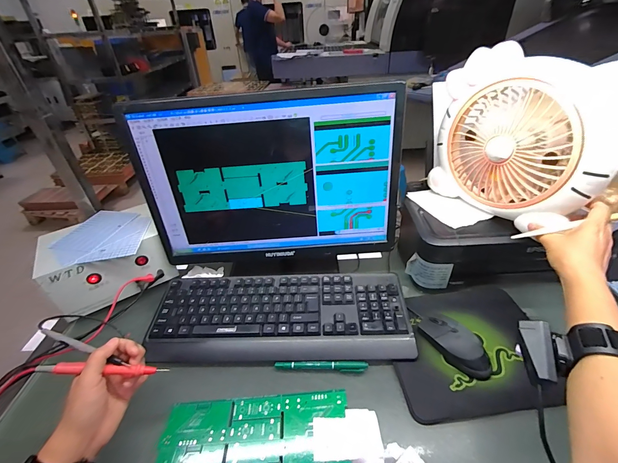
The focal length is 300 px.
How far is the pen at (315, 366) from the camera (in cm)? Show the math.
Edges: (274, 366), (368, 366)
Actual span across the line of sight: about 14.3 cm
Span in pixels = 368 - 274 = 94 px
Distance from the camera = focal length * actual span / span in pixels = 300 * 14.3 / 94 = 45.6 cm
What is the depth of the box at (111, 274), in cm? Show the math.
Edges: (37, 284), (158, 233)
Actual span across the line of sight: about 26.3 cm
Span in pixels = sqrt((158 - 37)^2 + (284 - 233)^2) = 131 px
Distance from the camera = focal length * actual span / span in pixels = 300 * 26.3 / 131 = 60.2 cm
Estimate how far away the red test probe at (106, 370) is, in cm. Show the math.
Edges: (35, 368), (168, 370)
Actual span across the line of sight: about 16.4 cm
Span in pixels = sqrt((168 - 35)^2 + (370 - 368)^2) = 133 px
Distance from the camera = focal length * actual span / span in pixels = 300 * 16.4 / 133 = 37.0 cm
